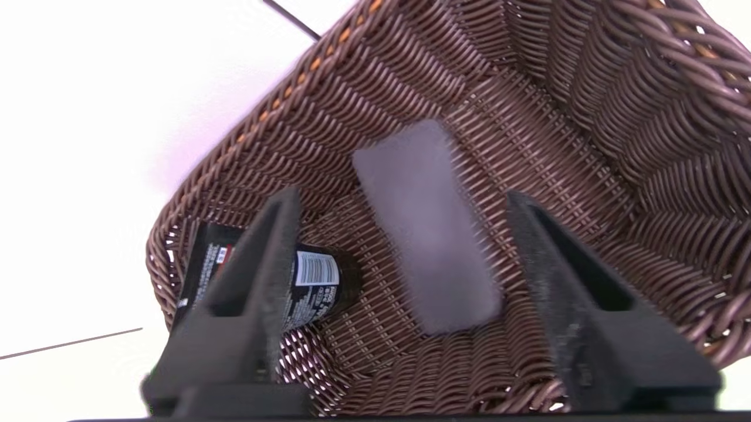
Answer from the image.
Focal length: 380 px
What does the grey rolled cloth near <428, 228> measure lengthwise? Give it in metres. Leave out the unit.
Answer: 0.14
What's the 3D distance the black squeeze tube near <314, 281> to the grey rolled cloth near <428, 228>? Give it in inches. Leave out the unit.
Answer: 3
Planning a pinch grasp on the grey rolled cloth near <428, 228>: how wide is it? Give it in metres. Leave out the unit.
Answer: 0.06
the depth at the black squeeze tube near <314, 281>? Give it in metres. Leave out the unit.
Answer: 0.23
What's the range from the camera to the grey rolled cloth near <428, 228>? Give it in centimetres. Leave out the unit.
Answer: 26
